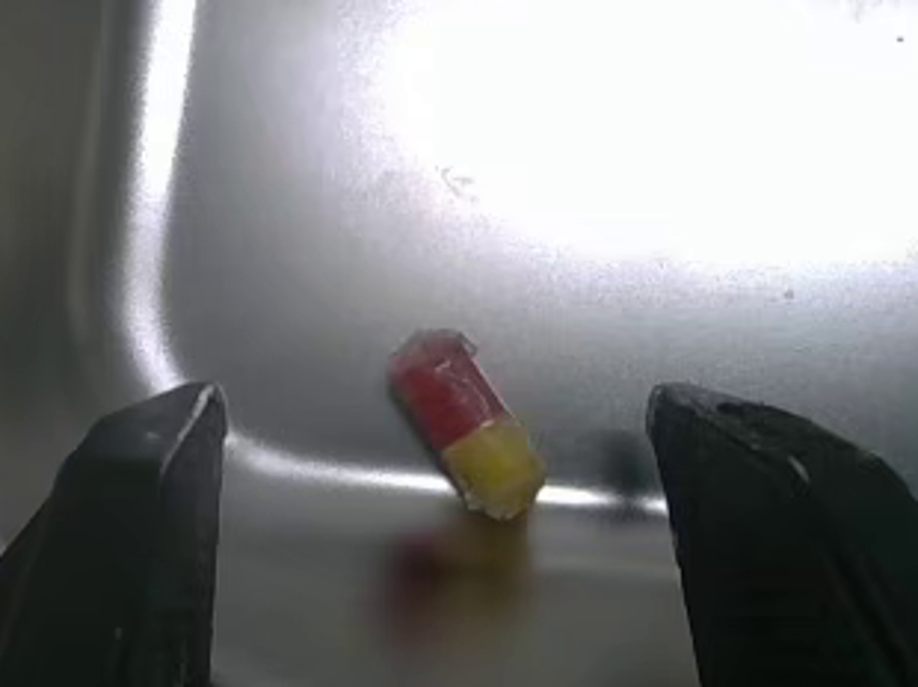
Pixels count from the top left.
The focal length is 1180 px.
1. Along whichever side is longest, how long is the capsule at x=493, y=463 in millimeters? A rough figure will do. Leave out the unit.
19
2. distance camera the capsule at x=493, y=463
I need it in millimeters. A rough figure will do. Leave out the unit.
108
